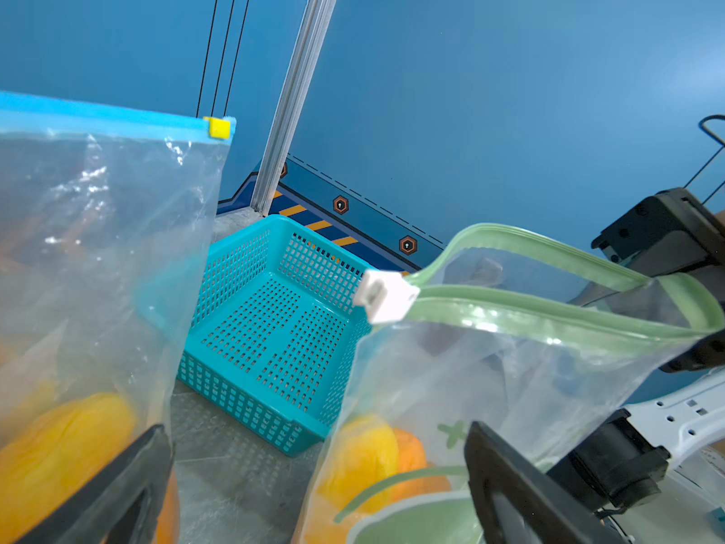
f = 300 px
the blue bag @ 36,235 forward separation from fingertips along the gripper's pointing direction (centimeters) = 3.5
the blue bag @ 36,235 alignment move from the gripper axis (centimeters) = left: 9.7 and up: 5.0
